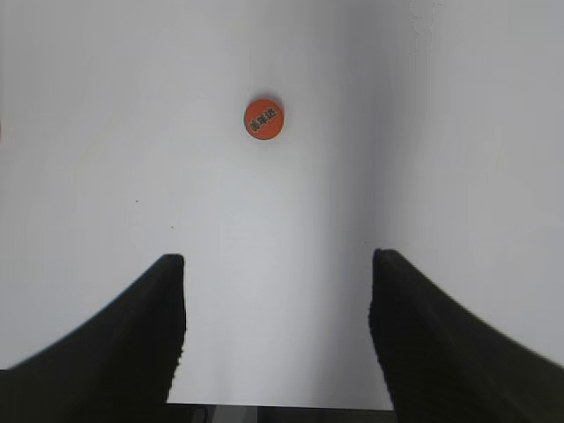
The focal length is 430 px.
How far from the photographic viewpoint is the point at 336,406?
0.36 meters

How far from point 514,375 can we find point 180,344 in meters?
0.08

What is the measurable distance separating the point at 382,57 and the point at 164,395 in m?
0.27

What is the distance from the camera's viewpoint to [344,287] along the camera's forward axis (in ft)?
1.13

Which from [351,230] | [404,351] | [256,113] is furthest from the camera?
[351,230]

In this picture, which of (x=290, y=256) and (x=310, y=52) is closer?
(x=310, y=52)

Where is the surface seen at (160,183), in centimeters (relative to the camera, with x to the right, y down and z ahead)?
(-9.4, -0.9, 33.2)

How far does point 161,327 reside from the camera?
9.7 cm

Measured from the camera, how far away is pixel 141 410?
85 mm

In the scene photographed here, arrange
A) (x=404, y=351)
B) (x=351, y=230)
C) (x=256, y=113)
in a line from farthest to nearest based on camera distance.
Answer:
(x=351, y=230) > (x=256, y=113) > (x=404, y=351)

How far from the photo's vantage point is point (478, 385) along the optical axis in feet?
0.21

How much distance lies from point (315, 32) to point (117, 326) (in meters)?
0.27

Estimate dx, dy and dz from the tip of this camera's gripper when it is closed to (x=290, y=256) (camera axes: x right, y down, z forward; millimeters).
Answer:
(6, 23, 220)

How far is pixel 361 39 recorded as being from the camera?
1.015ft

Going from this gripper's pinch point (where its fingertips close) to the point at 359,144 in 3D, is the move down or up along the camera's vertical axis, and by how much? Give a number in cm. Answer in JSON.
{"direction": "up", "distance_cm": 6.3}

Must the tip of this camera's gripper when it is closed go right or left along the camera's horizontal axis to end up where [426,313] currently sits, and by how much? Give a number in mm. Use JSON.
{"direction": "right", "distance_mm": 29}

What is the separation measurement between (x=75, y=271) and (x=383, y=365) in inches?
12.00

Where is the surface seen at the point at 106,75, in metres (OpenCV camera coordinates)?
(-0.129, -0.088, 0.317)

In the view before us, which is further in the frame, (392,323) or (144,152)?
(144,152)

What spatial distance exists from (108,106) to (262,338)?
217 millimetres

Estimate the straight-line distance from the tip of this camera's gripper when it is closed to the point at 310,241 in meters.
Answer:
0.22

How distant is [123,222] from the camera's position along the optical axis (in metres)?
0.34

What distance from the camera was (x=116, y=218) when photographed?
0.34 meters

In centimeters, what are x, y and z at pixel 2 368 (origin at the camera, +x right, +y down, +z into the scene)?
(-23.6, 14.5, 36.3)

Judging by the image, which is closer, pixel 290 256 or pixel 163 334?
pixel 163 334

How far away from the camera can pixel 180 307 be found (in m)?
0.11

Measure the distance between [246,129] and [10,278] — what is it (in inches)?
8.92
